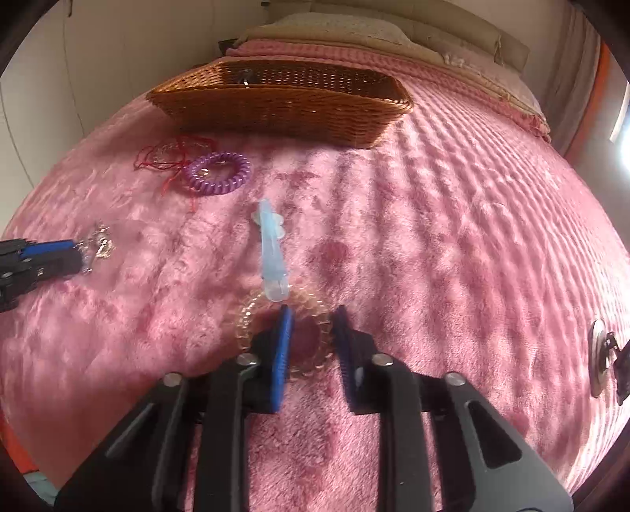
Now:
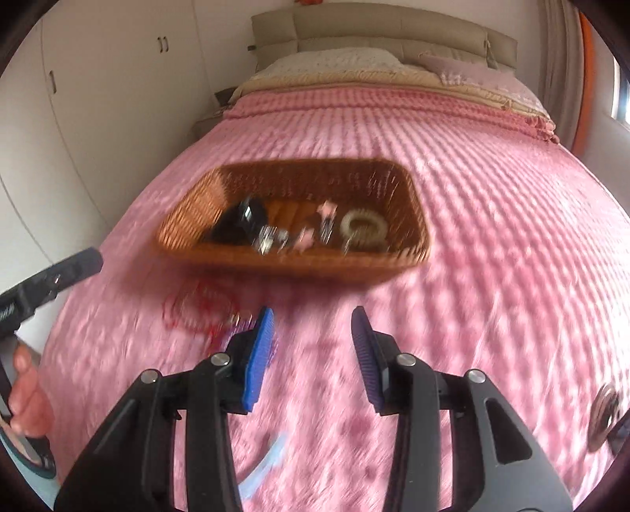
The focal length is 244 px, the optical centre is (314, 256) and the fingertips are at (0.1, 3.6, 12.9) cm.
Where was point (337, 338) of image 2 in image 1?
[313, 171]
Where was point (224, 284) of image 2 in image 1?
[204, 137]
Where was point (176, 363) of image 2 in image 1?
[134, 193]
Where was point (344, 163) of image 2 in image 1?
[339, 68]
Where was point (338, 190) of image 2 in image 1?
[329, 88]
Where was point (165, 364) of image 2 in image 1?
[123, 197]
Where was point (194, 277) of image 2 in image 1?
[173, 137]
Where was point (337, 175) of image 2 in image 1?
[330, 78]
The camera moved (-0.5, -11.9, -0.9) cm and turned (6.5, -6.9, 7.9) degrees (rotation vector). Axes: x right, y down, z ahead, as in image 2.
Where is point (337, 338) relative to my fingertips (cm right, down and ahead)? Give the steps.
In image 1: (313, 171)
Lens distortion: small
With the camera's turn undone = (313, 171) rotated by (-6.5, 6.9, -7.9) degrees = (332, 200)
Shift in y = 200 − 338 = -138 px
Pixels from centre = 200 − 256 = -56 px
Depth = (focal length × move down − pixels from centre × move ahead) ÷ shift = (244 × (-11.9) − (-56) × (-0.9)) ÷ (-138) = (-2903.6 − 50.4) ÷ (-138) = -2954 ÷ (-138) = 21.4 cm
Right of the camera ≈ 2.1 cm
Down from the camera ≈ 7.5 cm
Offset = (right, down, depth) − fingertips = (2.1, 7.5, 21.4) − (0.1, 3.6, 12.9) = (2.0, 3.9, 8.5) cm
Would the fingertips close on that exact spot? no
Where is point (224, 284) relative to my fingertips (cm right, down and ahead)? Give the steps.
In image 1: (204, 137)
Lens distortion: too large to triangulate
Estimated depth ≈ 25.8 cm
Right of the camera ≈ -10.1 cm
Down from the camera ≈ 3.2 cm
Offset = (right, down, depth) − fingertips = (-10.1, 3.2, 25.8) − (0.1, 3.6, 12.9) = (-10.2, -0.4, 12.9) cm
Would the fingertips close on that exact spot? no
